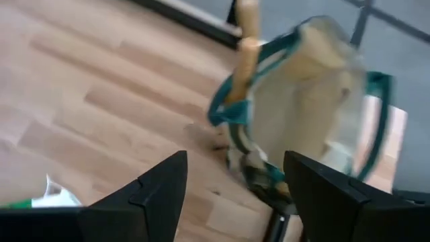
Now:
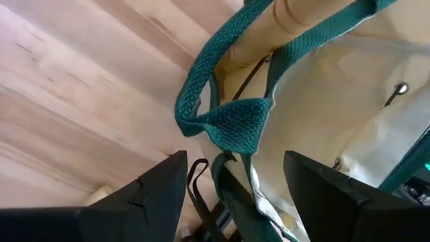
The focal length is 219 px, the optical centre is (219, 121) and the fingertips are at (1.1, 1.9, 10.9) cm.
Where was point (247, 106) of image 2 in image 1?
[239, 106]
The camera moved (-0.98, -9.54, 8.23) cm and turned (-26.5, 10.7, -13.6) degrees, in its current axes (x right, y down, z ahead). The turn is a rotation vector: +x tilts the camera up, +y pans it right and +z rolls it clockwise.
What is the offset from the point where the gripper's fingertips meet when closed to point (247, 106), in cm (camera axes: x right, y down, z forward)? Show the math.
Same point in image 1: (239, 106)
Lens distortion: small
Corrected for the turn = (239, 106) rotated by (26.5, -10.7, 13.6) degrees = (214, -6)
Parallax in y = -6 − 106 = -112 px
Pixels from centre = -6 − 121 = -127 px
Depth = (focal length × move down − pixels from centre × move ahead) ÷ parallax = (219 × (-9.54) − (-127) × 8.23) ÷ (-112) = (-2089.26 − (-1045.21)) ÷ (-112) = -1044.05 ÷ (-112) = 9.3 cm
Right of the camera = (x − centre x) × depth ÷ focal length = (247 − 219) × 9.3 ÷ 219 = 1.2 cm
Down from the camera = (y − centre y) × depth ÷ focal length = (106 − 121) × 9.3 ÷ 219 = -0.6 cm
Offset = (right, down, depth) − fingertips = (1.2, -0.6, 9.3) − (1.1, 1.9, 10.9) = (0.1, -2.5, -1.6) cm
Between the fingers? no
